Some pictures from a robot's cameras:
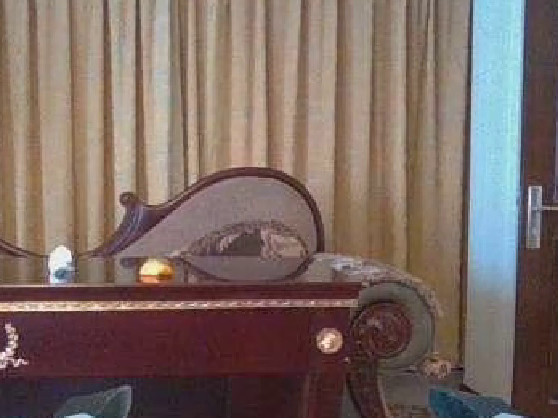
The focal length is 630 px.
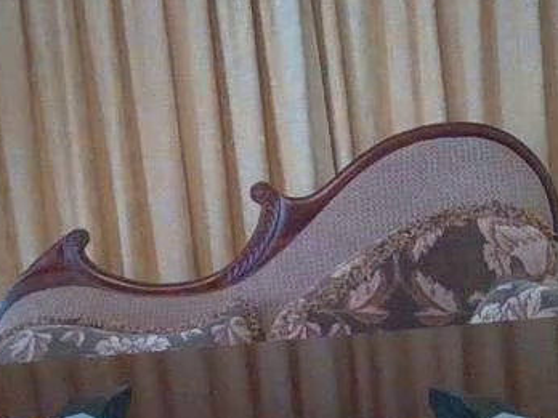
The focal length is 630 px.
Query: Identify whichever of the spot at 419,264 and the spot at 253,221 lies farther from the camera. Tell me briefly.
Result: I'd go with the spot at 253,221.
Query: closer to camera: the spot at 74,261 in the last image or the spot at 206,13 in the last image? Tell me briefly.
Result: Looks like the spot at 74,261 in the last image.
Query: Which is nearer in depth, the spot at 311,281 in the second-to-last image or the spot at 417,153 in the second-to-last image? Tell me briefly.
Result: Looks like the spot at 311,281 in the second-to-last image.
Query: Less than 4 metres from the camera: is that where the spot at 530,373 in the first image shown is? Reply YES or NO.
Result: YES
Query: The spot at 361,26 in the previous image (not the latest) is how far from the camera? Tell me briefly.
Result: That's 3.29 metres.
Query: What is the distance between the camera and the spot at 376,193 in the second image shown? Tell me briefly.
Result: It's 1.75 metres away.
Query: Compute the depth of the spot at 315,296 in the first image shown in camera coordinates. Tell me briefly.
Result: Somewhere near 1.04 metres.
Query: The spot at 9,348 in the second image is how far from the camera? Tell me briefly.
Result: Roughly 1.54 metres from the viewpoint.
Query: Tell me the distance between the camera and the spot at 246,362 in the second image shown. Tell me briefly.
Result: Estimated at 0.55 metres.
